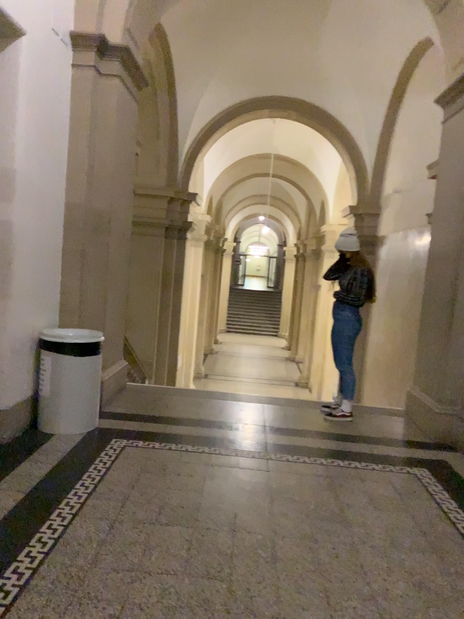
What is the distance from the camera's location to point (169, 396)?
4852mm

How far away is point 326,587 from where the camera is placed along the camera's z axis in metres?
2.15

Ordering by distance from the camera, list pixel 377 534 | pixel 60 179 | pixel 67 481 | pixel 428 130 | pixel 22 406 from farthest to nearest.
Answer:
pixel 428 130 → pixel 60 179 → pixel 22 406 → pixel 67 481 → pixel 377 534

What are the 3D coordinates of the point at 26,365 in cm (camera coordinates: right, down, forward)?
(-150, 46, 374)

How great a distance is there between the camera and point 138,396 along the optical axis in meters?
4.75

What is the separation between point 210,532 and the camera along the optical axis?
8.23ft

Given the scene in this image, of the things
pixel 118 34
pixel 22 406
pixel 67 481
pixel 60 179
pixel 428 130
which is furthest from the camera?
pixel 428 130

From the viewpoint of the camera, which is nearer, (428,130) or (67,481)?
(67,481)

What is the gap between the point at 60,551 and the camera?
7.40ft

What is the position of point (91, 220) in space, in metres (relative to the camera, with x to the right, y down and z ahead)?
(-1.17, -0.69, 4.28)

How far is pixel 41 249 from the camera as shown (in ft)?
12.5

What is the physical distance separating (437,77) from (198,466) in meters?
4.06

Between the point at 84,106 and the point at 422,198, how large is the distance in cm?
315

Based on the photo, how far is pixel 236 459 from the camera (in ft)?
11.4

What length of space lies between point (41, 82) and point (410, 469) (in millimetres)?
3747

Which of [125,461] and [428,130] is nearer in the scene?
[125,461]

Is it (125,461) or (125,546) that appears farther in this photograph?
(125,461)

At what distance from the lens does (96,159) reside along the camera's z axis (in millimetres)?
4266

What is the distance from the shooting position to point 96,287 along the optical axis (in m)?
4.38

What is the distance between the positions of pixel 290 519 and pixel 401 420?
232cm

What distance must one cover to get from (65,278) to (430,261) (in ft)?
10.5

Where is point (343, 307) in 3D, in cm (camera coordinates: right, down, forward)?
(101, 4, 459)

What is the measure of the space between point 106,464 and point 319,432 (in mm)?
1789
